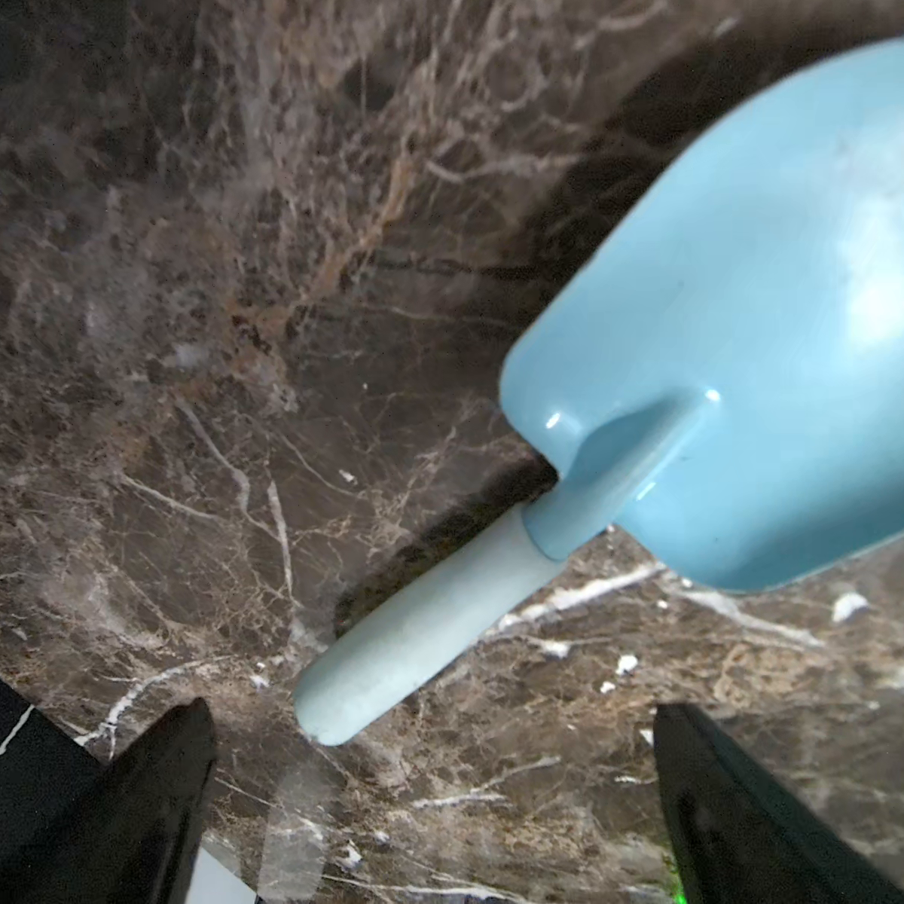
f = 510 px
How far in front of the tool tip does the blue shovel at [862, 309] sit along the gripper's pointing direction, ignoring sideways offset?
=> 1.8 centimetres
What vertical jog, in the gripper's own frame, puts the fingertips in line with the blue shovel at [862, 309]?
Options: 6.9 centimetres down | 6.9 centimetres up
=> 6.9 centimetres up
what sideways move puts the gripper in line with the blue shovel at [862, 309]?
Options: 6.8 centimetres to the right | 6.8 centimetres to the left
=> 6.8 centimetres to the right
